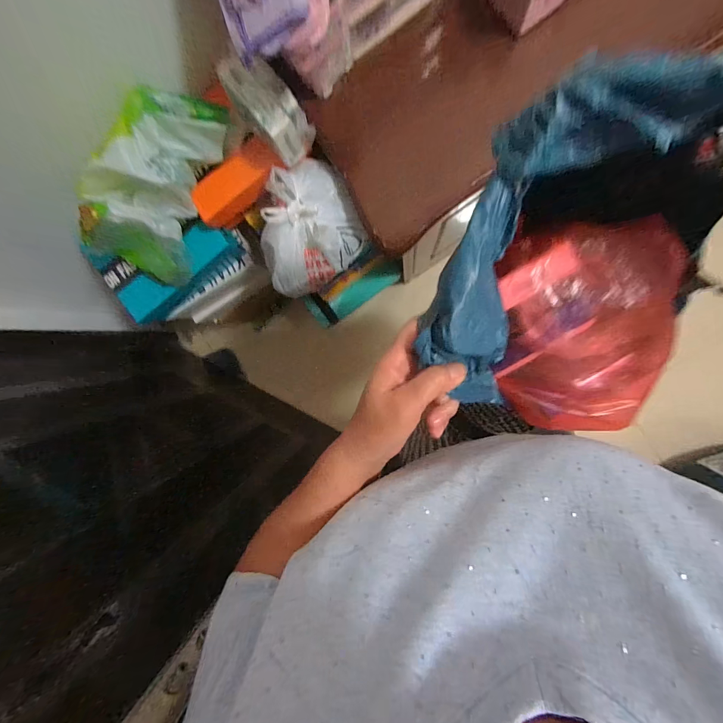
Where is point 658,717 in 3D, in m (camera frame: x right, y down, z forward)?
(0.111, 0.133, 0.127)

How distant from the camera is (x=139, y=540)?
0.775 m

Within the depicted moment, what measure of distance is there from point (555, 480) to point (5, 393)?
805 millimetres

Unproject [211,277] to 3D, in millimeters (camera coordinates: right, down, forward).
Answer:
(-380, -214, 864)

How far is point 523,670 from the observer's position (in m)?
0.150

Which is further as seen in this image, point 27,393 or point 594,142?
point 27,393

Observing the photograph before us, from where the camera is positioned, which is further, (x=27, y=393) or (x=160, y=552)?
(x=160, y=552)

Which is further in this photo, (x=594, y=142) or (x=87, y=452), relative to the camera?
(x=87, y=452)

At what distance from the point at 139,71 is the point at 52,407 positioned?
61.4cm

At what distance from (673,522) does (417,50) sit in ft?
2.578

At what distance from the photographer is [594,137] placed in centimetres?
20.1

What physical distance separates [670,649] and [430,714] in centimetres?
10.5

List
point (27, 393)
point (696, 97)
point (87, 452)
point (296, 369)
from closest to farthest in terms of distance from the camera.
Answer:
1. point (696, 97)
2. point (27, 393)
3. point (87, 452)
4. point (296, 369)

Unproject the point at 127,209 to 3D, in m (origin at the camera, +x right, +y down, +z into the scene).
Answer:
(-0.397, -0.258, 0.578)

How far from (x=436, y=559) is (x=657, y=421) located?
0.403 metres

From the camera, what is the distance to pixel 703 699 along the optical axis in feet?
0.419

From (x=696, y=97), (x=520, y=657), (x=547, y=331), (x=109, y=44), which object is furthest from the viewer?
(x=109, y=44)

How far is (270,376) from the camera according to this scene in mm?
1404

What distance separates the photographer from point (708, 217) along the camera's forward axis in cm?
25.1

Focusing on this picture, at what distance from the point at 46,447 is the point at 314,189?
0.716 metres

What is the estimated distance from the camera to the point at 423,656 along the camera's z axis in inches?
6.58

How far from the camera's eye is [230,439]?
40.90 inches

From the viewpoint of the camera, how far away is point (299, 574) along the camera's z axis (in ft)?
0.763
